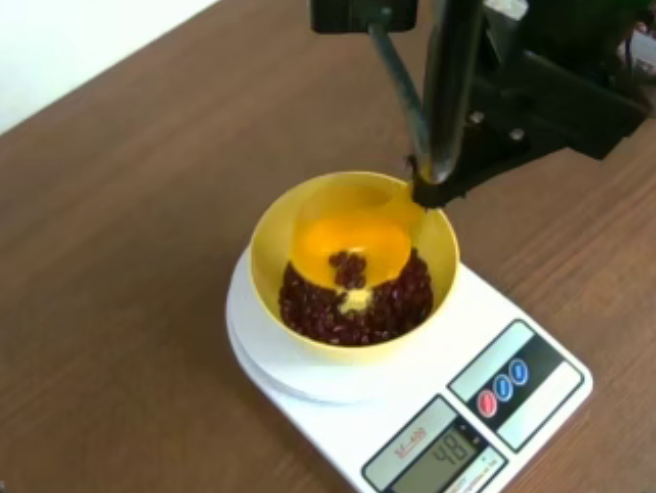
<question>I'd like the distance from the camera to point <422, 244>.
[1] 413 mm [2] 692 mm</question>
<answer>1</answer>
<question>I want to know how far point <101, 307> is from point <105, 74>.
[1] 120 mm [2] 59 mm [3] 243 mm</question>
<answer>3</answer>
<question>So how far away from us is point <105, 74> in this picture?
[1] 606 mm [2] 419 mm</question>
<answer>1</answer>
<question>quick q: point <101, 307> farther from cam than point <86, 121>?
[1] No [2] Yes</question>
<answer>1</answer>
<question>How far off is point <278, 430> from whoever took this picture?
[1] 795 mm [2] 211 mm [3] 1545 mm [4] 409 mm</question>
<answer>4</answer>
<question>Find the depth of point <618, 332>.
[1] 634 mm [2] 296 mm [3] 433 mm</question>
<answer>3</answer>
